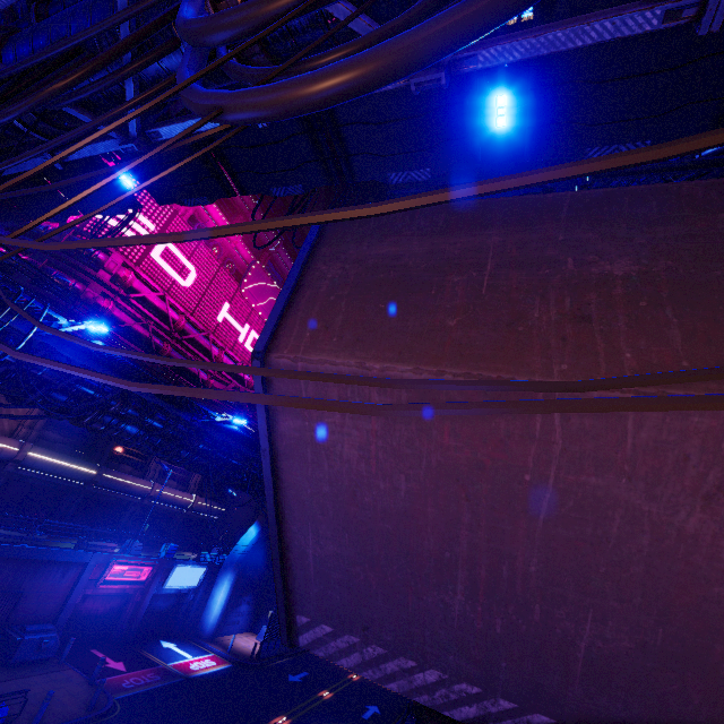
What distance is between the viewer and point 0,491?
71.2 feet

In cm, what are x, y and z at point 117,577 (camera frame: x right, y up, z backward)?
(-1482, -1304, -2191)

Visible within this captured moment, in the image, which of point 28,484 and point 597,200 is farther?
point 28,484

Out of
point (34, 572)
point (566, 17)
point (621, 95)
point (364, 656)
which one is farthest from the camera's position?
point (34, 572)

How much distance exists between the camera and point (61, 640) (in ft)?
66.7

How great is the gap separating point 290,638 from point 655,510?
18.4 ft

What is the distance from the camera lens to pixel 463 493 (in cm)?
400

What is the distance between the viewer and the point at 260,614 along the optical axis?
32531mm

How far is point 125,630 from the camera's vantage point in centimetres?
2314

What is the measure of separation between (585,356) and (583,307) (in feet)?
1.93

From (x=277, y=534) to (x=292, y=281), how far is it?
3.69 m

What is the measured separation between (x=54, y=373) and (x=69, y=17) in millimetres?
12086

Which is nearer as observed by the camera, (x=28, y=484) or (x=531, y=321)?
(x=531, y=321)

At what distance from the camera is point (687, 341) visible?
10.5 feet

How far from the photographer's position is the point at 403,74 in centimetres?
207

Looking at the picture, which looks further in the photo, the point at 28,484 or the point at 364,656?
the point at 28,484

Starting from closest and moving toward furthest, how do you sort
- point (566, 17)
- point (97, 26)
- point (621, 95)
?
point (97, 26) < point (566, 17) < point (621, 95)

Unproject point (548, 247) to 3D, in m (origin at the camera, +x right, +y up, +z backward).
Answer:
(2.14, 1.32, -4.17)

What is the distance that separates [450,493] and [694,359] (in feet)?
8.42

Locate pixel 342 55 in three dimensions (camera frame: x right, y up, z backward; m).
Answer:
(-0.15, 2.33, -2.76)

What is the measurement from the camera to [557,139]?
29.4 ft

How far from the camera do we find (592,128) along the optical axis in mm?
8562

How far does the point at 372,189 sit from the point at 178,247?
43061 mm
